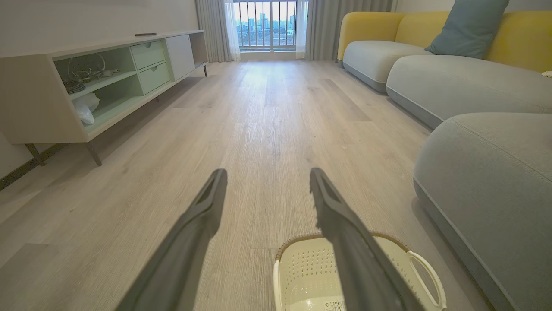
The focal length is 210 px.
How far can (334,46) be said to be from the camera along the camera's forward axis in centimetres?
355.3

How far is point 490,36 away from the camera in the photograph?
1.355m

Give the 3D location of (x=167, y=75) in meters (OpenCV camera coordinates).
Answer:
(-0.814, -0.560, 1.604)

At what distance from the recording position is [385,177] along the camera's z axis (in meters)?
0.893

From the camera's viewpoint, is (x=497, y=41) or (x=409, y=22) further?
(x=409, y=22)

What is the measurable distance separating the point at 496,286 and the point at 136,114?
199.3 centimetres

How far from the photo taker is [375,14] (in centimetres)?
254.5

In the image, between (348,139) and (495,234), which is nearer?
(495,234)

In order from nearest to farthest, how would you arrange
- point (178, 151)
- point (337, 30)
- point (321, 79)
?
1. point (178, 151)
2. point (321, 79)
3. point (337, 30)

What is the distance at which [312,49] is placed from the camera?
3.567 meters

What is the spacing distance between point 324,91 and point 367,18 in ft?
4.497

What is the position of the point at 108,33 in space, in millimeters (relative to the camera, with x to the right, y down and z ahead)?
(-1155, -806, 1428)

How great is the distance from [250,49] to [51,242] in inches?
143.62

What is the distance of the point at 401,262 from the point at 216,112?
1.426 m

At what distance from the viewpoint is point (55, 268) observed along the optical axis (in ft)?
1.892

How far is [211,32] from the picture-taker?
3328mm

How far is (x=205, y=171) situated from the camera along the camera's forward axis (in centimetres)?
95.8

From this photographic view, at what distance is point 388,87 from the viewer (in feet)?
5.526

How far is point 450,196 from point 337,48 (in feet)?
11.778

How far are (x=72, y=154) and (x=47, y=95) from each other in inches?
18.43

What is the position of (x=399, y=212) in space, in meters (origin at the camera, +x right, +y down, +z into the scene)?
(0.434, 0.219, 0.727)

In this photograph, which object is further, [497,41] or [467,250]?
[497,41]

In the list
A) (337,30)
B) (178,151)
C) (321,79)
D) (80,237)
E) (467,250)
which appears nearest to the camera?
(467,250)
